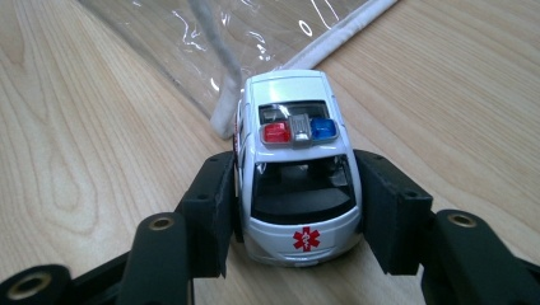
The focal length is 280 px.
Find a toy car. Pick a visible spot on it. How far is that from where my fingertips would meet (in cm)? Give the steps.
Where the fingertips would meet: pixel (291, 168), depth ≈ 11.2 cm
Toy car: pixel (297, 169), depth ≈ 8.0 cm
Ahead = object depth − fingertip depth = 8.0 − 11.2 = -3.2 cm
Right of the fingertips ≈ -0.1 cm
Down from the fingertips ≈ -0.2 cm
Total distance = √(ahead² + right² + down²) = √((-3.2)² + (-0.1)² + (-0.2)²) = 3.2 cm
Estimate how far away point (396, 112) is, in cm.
13.3
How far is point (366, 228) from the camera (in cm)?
8.2
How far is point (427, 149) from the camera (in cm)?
12.2
